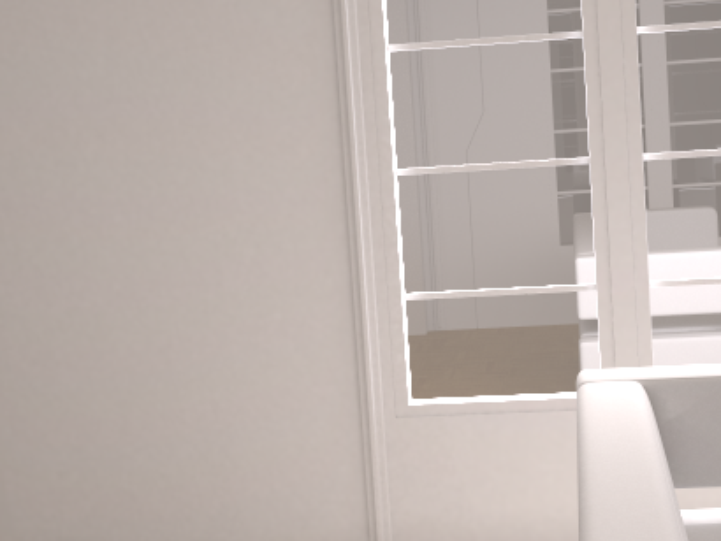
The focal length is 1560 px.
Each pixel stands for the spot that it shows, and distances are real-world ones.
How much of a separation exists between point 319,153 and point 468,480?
118cm

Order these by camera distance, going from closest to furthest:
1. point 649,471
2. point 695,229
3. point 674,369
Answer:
1. point 649,471
2. point 674,369
3. point 695,229

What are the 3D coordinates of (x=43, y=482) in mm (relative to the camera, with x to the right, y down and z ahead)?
(-1084, 724, 5335)

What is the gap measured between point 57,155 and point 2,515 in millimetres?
1257

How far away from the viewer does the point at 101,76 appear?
516 cm

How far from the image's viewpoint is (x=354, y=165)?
504 centimetres

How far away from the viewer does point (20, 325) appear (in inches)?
208

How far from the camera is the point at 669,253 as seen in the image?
16.5ft

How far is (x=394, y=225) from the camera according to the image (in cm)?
508

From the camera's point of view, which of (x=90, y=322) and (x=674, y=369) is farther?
(x=90, y=322)

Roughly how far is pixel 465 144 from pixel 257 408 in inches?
43.9

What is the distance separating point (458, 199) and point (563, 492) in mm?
1021

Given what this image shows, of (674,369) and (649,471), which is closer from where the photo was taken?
(649,471)

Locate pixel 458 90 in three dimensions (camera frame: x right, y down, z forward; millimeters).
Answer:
(317, -585, 5054)

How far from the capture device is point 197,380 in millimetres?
5225

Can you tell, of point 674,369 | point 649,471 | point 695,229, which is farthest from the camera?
point 695,229

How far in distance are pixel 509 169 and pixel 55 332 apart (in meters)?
1.62

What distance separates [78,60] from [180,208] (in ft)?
1.94

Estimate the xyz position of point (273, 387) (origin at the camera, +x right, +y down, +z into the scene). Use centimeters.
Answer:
(-29, 39, 519)

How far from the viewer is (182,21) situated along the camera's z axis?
16.7ft

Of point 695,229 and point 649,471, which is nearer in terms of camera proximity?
point 649,471

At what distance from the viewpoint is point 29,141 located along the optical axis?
5.21 metres

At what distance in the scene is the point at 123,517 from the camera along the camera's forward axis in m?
5.31
